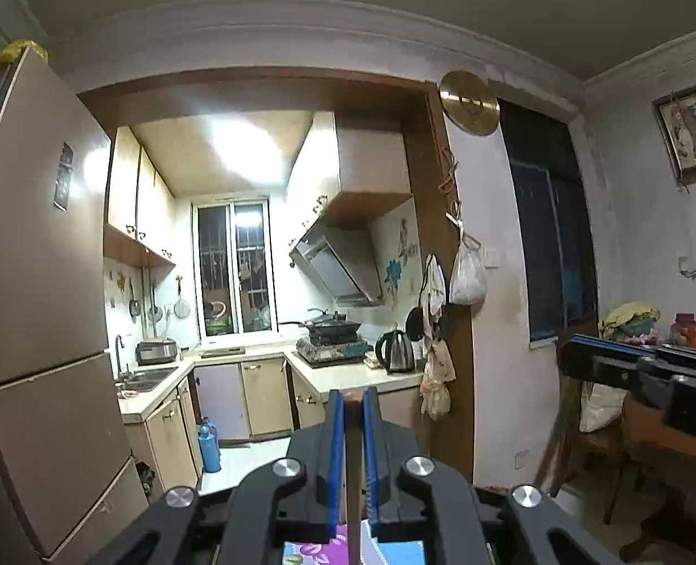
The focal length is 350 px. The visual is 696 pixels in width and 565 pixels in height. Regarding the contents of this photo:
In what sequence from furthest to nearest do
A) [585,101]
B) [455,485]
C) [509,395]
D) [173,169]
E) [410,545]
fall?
[173,169] → [585,101] → [509,395] → [410,545] → [455,485]

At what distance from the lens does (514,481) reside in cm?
135.9

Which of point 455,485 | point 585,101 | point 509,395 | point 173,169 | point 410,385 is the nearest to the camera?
point 455,485

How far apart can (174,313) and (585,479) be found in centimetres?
350.0

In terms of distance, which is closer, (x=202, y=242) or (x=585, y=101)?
(x=585, y=101)

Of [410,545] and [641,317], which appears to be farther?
[641,317]

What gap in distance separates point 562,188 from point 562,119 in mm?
567

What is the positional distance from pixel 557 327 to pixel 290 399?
2.075m

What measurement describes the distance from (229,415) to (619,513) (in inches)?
112.62

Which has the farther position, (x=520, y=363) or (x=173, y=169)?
(x=173, y=169)

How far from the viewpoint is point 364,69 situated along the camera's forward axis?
1.289m

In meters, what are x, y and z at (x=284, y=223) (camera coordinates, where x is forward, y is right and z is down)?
(3.376, -0.636, -0.597)

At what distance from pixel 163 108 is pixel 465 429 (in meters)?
1.913

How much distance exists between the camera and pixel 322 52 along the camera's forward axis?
1.242 meters

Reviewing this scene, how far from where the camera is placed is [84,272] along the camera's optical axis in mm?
742

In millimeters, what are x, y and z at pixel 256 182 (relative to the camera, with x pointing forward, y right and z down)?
(3066, -852, -950)

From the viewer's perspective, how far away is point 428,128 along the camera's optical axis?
1400mm

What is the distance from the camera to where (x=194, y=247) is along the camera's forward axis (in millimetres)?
3135

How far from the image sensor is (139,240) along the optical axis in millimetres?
1836

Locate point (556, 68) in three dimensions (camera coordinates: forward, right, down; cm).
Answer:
(159.5, 131.2, -143.2)

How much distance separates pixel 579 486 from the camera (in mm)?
1354

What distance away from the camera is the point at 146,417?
1.238 metres

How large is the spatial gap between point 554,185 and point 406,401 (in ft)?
4.897
